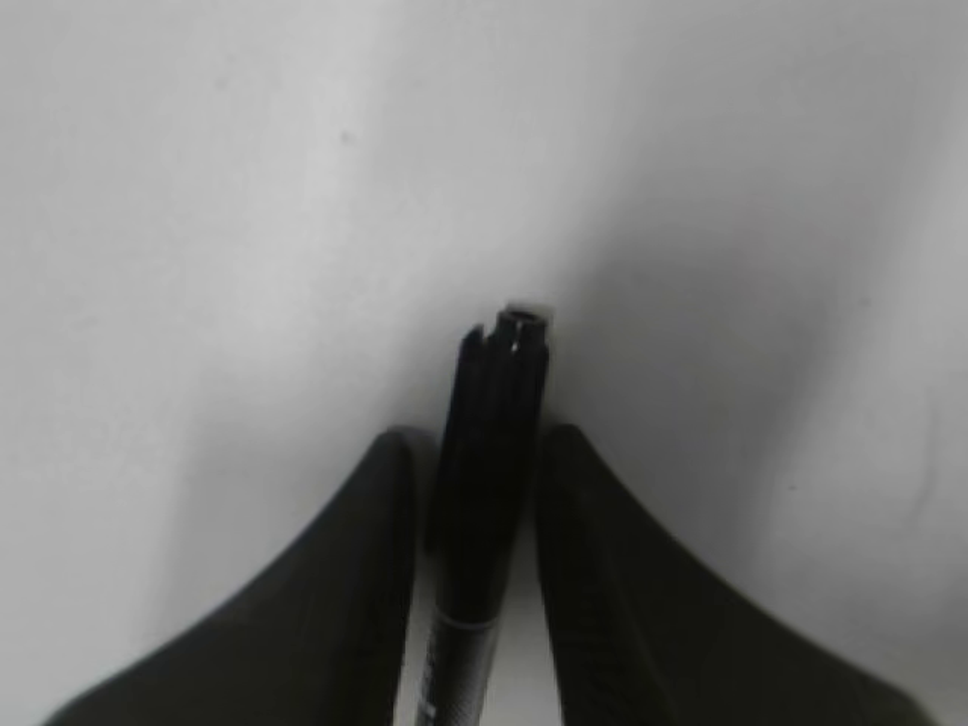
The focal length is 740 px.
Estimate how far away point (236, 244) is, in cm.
11.0
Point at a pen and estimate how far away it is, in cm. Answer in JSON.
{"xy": [502, 366], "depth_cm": 10.7}
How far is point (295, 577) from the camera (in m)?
0.08
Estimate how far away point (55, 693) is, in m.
0.13
